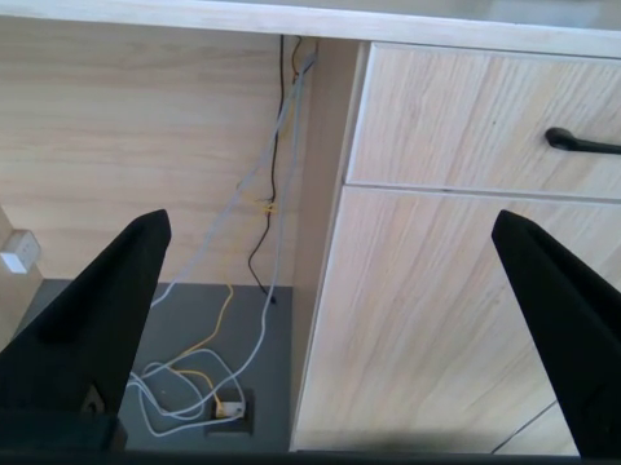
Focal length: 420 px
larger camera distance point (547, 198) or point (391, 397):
point (391, 397)
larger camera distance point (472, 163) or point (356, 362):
point (356, 362)
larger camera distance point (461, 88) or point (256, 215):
point (256, 215)
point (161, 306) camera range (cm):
118.0
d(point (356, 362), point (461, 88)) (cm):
43.6
